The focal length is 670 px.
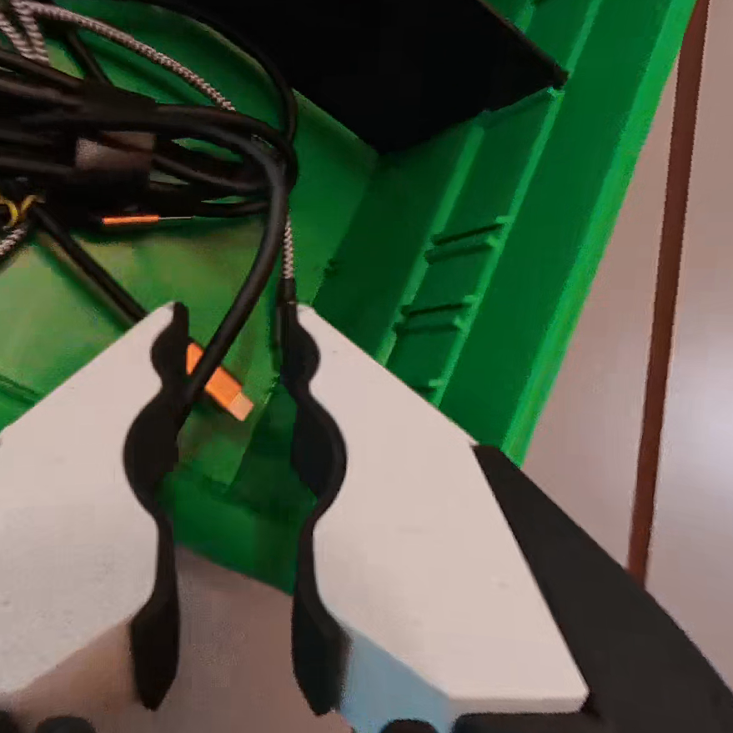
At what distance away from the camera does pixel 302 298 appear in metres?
0.23

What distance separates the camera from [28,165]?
6.33 inches

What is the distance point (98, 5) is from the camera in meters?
0.20

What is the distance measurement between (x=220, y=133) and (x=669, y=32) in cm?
11.0

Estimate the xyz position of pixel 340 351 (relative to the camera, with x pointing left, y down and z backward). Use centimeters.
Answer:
(0.5, -0.3, -11.5)

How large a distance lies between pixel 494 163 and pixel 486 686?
158mm

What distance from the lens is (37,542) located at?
0.07m

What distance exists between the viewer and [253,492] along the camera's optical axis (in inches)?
8.09

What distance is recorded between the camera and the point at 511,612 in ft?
0.25

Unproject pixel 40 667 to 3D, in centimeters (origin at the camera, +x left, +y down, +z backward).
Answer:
(3.2, 2.9, -6.0)

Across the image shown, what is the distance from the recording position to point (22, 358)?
0.601ft

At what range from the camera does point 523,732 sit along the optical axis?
0.06m

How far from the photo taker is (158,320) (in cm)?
11.7

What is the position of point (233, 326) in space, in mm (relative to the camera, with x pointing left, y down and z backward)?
(32, -9, -155)
